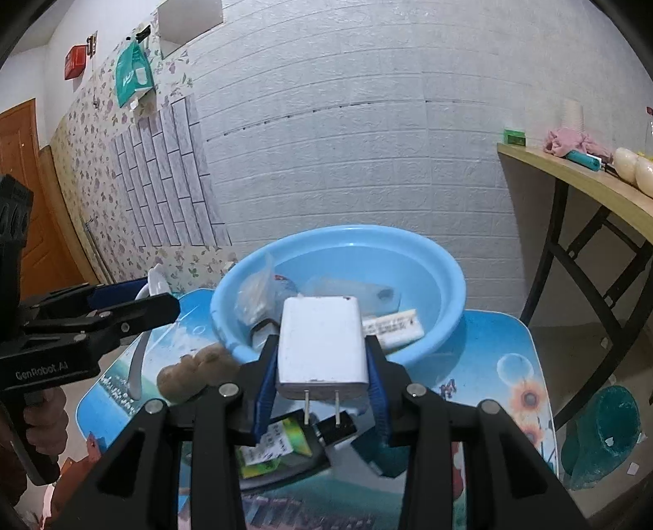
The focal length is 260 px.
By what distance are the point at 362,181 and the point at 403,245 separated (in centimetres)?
42.3

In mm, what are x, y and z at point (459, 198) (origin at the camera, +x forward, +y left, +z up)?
(629, -371, 187)

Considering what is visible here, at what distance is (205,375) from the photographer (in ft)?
0.754

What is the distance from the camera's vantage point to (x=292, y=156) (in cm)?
69.2

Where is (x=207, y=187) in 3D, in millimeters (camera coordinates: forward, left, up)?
(812, 420, 280)

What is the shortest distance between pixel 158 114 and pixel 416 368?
3.568 ft

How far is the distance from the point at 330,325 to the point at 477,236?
0.724 meters

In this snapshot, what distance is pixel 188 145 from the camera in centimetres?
73.8

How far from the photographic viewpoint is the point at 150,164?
0.812 metres

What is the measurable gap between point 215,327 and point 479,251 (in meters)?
0.753

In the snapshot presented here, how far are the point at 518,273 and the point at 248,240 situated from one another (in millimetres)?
947

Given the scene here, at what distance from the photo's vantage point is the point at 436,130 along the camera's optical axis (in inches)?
21.73

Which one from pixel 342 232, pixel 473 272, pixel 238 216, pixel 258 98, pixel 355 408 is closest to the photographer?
pixel 355 408

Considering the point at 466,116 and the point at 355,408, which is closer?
the point at 355,408

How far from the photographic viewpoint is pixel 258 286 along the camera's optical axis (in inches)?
9.81

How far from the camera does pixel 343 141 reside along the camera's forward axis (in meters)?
0.636

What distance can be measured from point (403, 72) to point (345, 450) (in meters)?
0.743

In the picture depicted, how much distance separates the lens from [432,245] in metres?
0.278

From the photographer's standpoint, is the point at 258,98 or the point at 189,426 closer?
the point at 189,426

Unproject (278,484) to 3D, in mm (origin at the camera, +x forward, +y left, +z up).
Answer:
(144, 37, -173)

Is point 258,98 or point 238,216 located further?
point 238,216

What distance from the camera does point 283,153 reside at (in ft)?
2.269

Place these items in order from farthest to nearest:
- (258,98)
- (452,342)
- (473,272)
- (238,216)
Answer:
(238,216), (473,272), (258,98), (452,342)
